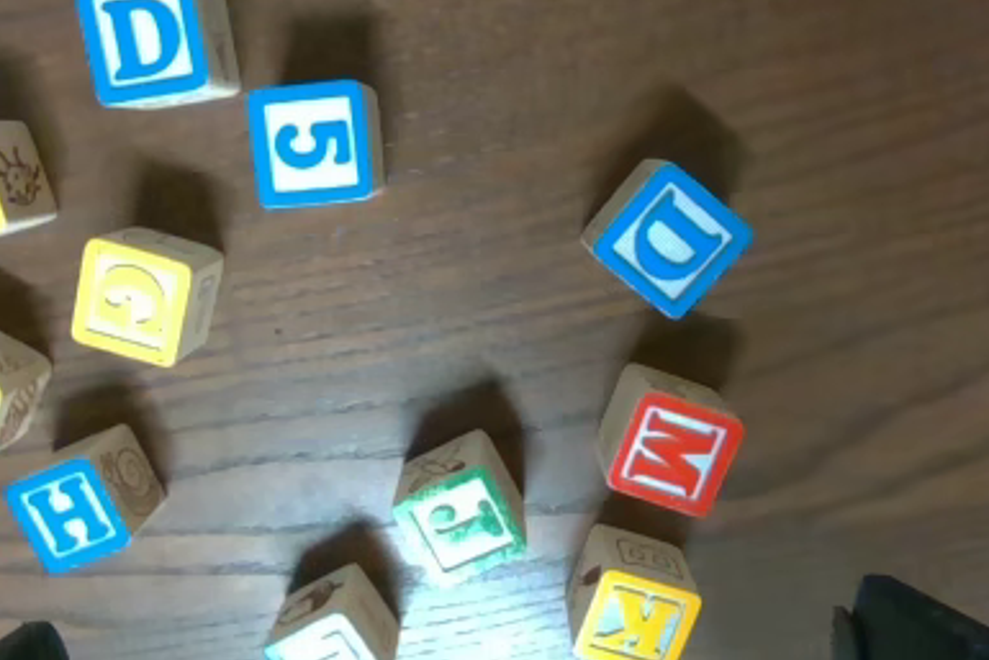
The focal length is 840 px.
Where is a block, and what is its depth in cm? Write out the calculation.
Location: (664, 234)
Edges: (626, 284), (706, 190)
Apparent size = √((706 - 626)² + (284 - 190)²) = 123 px
Real size ≈ 3.1 cm
Distance = focal length × real size / apparent size = 840 × 3.1 / 123 = 21.2 cm
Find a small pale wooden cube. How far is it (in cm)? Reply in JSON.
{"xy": [332, 638], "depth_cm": 25.2}
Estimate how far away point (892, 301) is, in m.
0.243
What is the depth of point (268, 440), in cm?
26.9
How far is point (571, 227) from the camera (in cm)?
24.5
